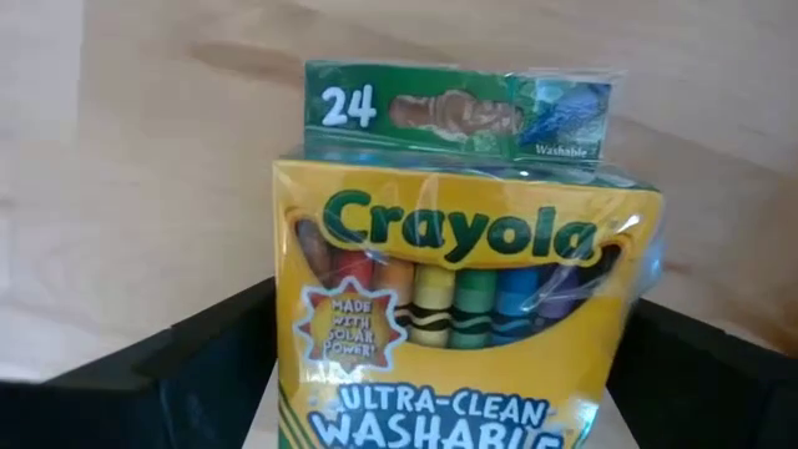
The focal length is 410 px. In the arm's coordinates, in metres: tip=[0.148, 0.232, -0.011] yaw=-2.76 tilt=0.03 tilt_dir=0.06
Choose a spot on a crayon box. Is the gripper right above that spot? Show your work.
Crayon box: at (464, 299)
Spot straight below the gripper: (436, 293)
Gap right in the image ≈ 0.002 m
Gap up in the image ≈ 0.016 m
Image right, in the arm's axes = (cos(yaw), sin(yaw)) = (cos(-2.76), sin(-2.76)) = (-0.928, -0.372)
Image up, in the arm's axes = (-sin(yaw), cos(yaw)) = (0.372, -0.928)
Move = gap right * image right + gap up * image up = 0.002 * (-0.928, -0.372) + 0.016 * (0.372, -0.928) = (0.004, -0.016) m
Goal = tip + move = (0.148, 0.232) + (0.004, -0.016) = (0.152, 0.216) m
Length of the move = sqrt(0.004^2 + (-0.016)^2) = 0.016 m
Lined up (within 0.02 m)? 0.016 < 0.02, so yes
